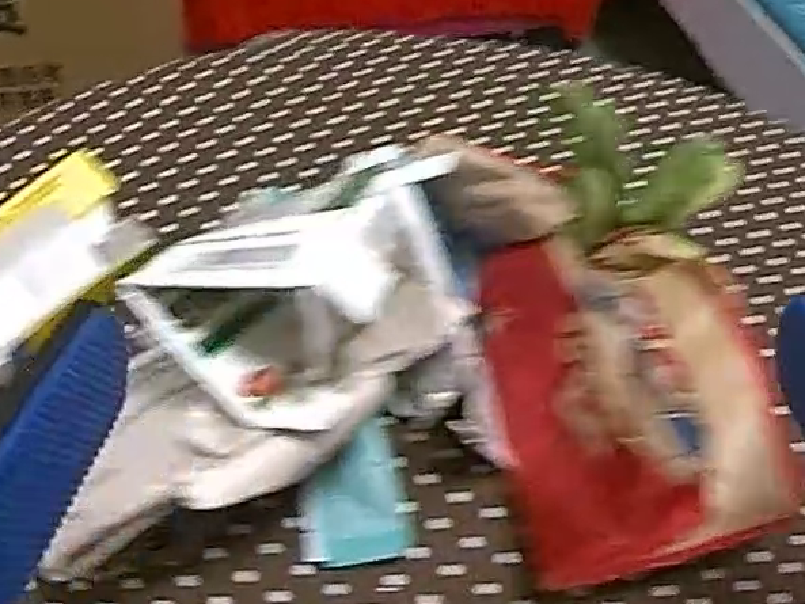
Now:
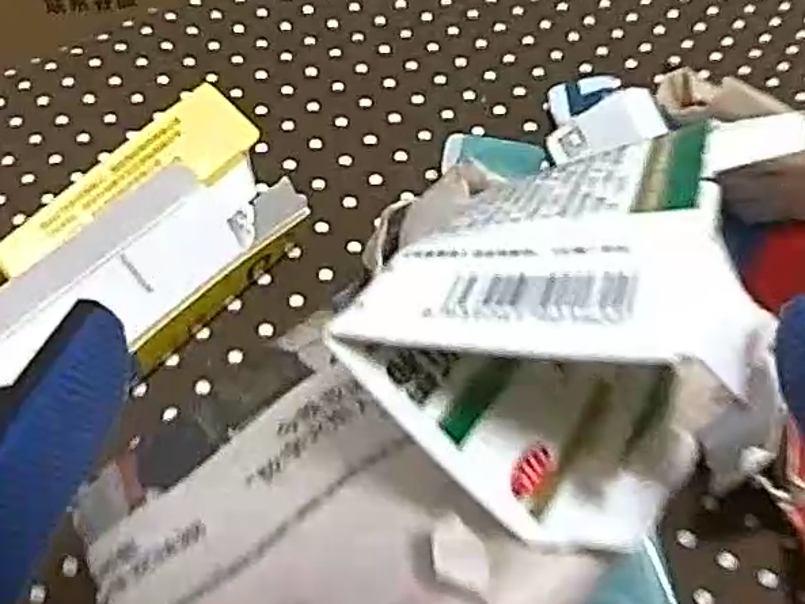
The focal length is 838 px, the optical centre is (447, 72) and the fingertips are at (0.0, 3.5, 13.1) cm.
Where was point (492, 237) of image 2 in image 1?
[238, 233]
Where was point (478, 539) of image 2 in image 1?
[215, 420]
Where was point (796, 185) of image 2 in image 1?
[499, 213]
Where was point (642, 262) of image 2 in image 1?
[306, 239]
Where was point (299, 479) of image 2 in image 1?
[132, 403]
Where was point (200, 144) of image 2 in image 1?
[73, 192]
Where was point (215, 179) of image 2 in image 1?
[82, 216]
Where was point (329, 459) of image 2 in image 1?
[151, 390]
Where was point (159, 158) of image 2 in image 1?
[43, 202]
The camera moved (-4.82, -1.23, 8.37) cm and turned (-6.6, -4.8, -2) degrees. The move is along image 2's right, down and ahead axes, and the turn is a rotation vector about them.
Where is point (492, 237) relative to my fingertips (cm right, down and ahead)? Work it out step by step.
Same point in image 1: (238, 233)
Lens distortion: too large to triangulate
Depth ≈ 13.7 cm
Right of the camera = (x - centre x) * depth / focal length = (492 - 447) * 13.7 / 838 = 0.7 cm
Down from the camera = (y - centre y) * depth / focal length = (237 - 72) * 13.7 / 838 = 2.7 cm
From the fingertips = (right, down, depth) - fingertips = (0.7, 2.7, 13.7) - (0.0, 3.5, 13.1) = (0.7, -0.8, 0.6) cm
Between the fingers? maybe
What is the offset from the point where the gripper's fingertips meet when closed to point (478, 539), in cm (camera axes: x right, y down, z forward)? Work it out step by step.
Same point in image 1: (215, 420)
Lens distortion: large, but it has little effect on this depth
Corrected for the turn = (215, 420) rotated by (6.6, 4.8, 2) degrees = (287, 300)
Disparity in y = 300 - 539 = -239 px
Pixels from centre = 300 - 72 = 228 px
Depth = (focal length * move down - pixels from centre * move ahead) / disparity = (838 * (-1.23) - 228 * 8.37) / (-239) = (-1030.74 - 1908.36) / (-239) = -2939.1 / (-239) = 12.3 cm
Right of the camera ≈ 0.5 cm
Down from the camera ≈ 7.7 cm
From the fingertips = (right, down, depth) - fingertips = (0.5, 7.7, 12.3) - (0.0, 3.5, 13.1) = (0.5, 4.2, -0.8) cm
Between the fingers? no
